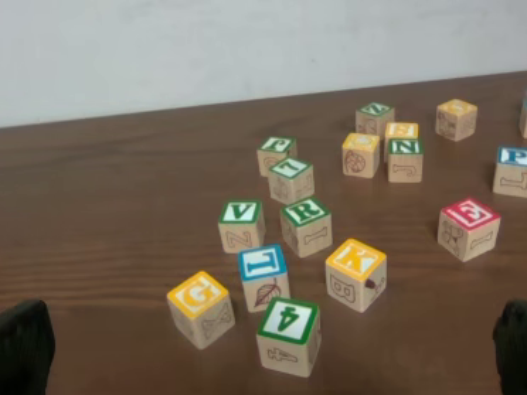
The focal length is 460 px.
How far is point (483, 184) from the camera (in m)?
0.403
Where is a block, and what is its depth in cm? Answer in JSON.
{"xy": [199, 299], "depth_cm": 28.6}
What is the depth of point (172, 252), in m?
0.373
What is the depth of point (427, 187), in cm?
41.0
